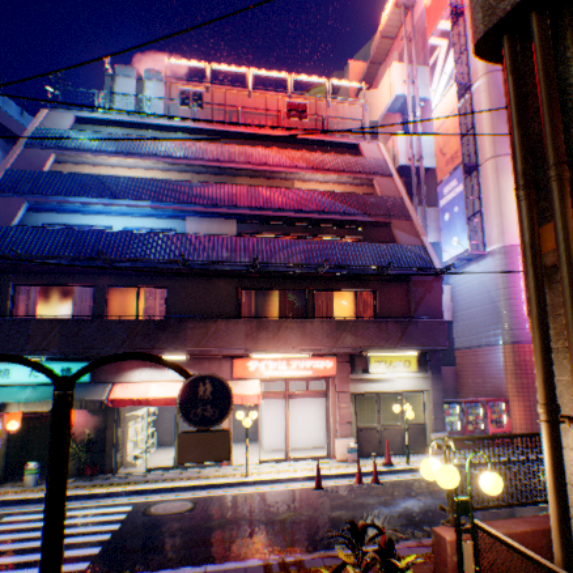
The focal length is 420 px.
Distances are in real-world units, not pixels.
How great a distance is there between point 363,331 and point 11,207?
14.2 metres

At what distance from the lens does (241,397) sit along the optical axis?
1525 cm

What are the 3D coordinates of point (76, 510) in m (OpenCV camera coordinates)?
(-5.75, 6.23, 11.94)

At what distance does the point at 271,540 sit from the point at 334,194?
15.4 m

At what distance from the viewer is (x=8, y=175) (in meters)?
18.5

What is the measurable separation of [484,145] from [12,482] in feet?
79.1

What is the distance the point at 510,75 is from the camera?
17.6 feet

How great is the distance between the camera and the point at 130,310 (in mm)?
16857

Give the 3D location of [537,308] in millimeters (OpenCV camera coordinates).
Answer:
(2991, 257, 4710)

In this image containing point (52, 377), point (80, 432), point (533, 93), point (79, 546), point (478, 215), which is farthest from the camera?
point (478, 215)

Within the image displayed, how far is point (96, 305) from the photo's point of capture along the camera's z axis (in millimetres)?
16327

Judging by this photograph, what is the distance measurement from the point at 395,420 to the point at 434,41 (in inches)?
837

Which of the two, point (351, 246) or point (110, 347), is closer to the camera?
point (110, 347)

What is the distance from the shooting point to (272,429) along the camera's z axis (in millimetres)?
18984

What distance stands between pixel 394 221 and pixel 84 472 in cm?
1601

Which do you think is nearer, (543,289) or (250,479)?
(543,289)

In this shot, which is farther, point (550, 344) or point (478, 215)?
point (478, 215)

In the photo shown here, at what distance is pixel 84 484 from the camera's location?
1404 centimetres

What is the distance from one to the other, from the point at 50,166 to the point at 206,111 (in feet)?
29.7

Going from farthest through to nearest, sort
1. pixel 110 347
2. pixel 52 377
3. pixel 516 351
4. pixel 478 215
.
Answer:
pixel 478 215, pixel 516 351, pixel 110 347, pixel 52 377

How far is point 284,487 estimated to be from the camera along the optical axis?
521 inches

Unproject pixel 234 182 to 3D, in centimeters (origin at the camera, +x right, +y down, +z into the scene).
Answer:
(-256, -533, 2227)

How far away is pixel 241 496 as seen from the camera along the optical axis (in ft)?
40.9
